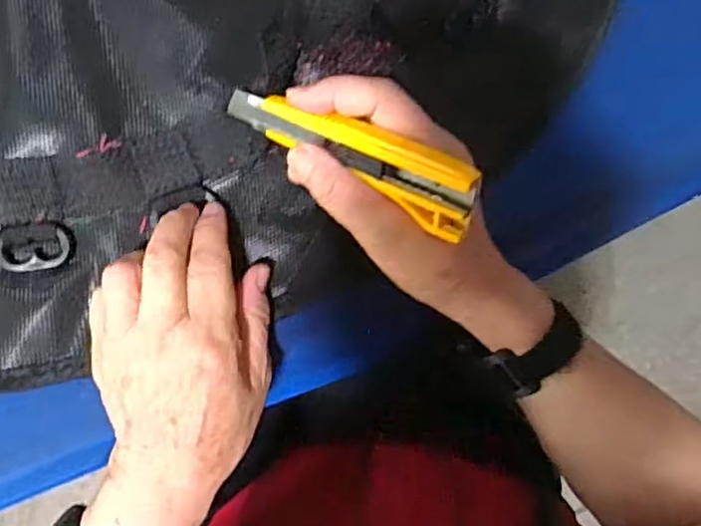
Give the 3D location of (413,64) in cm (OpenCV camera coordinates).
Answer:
(4.0, -12.6, 39.3)

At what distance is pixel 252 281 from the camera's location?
13.93 inches

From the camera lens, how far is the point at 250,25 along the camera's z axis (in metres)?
0.37

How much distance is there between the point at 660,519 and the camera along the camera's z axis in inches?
14.58

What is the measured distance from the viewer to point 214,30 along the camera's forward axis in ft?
1.21

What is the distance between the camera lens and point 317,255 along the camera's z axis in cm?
44.6

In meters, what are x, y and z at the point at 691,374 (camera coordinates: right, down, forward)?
(0.701, 0.228, 1.278)

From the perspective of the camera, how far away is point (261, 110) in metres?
0.34

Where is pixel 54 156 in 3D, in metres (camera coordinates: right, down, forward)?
(-0.169, -0.061, 0.355)

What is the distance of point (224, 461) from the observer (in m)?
0.33

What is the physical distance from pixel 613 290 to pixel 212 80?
1034mm

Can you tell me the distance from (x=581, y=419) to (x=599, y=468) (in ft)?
0.11

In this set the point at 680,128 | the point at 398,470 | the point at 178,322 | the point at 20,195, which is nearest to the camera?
the point at 178,322

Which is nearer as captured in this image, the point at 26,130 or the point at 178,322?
the point at 178,322

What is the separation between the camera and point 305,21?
37.2 cm

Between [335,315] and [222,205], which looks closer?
[222,205]

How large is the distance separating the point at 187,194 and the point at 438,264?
0.15 m

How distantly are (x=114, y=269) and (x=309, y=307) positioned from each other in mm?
163

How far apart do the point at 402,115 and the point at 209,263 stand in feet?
0.42

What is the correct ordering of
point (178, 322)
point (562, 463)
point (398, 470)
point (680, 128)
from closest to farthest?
1. point (178, 322)
2. point (562, 463)
3. point (398, 470)
4. point (680, 128)

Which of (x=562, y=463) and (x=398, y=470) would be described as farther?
(x=398, y=470)

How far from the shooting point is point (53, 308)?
0.36 meters

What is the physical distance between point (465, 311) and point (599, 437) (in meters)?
0.12
